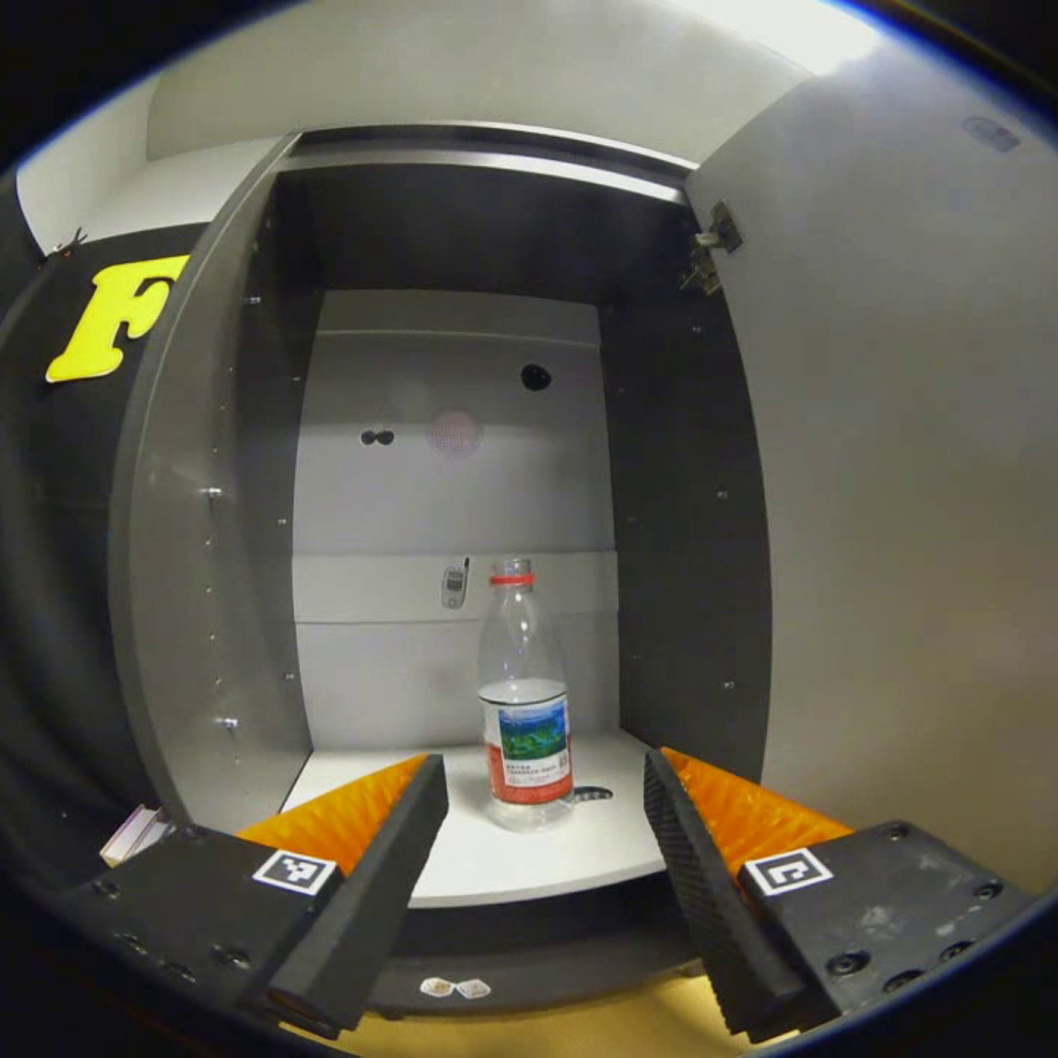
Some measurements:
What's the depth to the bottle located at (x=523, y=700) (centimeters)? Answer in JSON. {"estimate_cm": 28.9}
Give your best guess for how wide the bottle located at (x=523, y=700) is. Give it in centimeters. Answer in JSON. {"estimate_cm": 5.8}
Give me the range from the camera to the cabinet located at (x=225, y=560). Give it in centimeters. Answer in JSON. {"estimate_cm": 25.9}
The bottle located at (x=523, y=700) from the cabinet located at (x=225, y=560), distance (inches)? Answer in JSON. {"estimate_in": 8.8}
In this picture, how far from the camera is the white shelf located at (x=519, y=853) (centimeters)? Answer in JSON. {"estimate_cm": 25.2}
